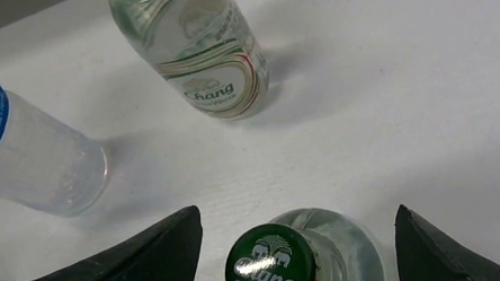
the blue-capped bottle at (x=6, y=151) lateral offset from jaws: Left 178 mm
